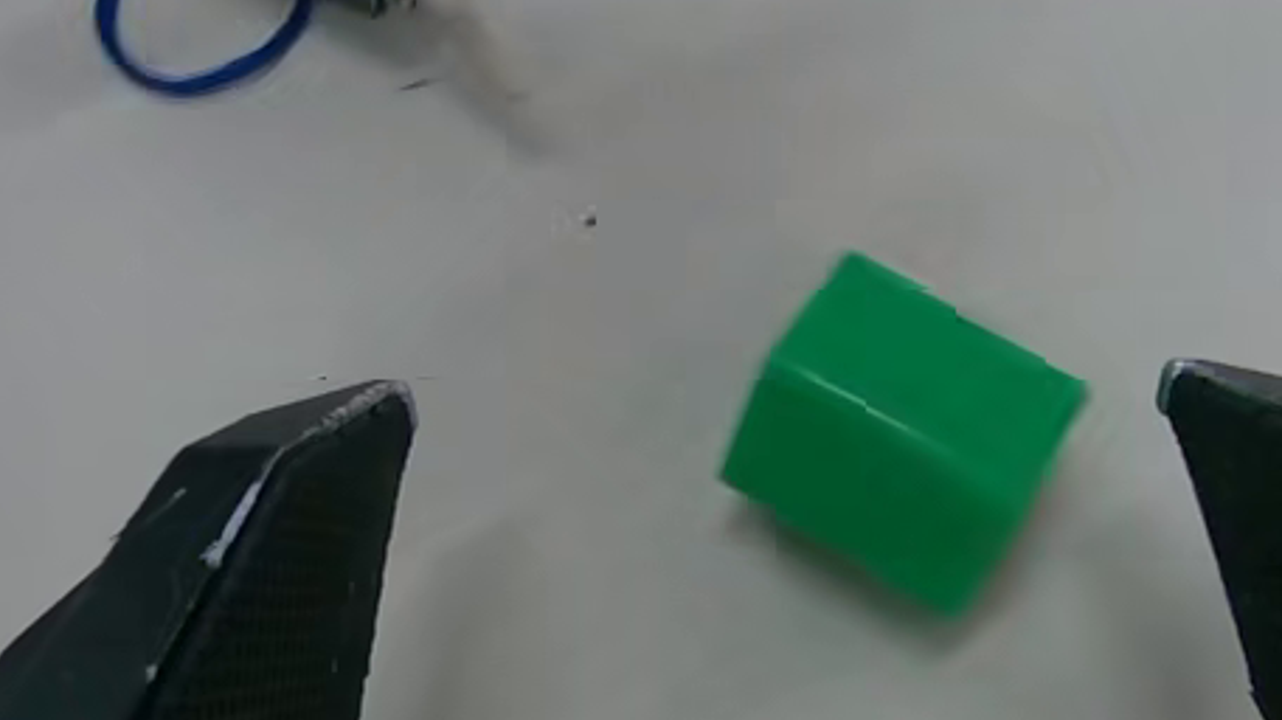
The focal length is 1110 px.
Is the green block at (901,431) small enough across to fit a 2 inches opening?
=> yes
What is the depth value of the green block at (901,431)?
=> 10.4 centimeters
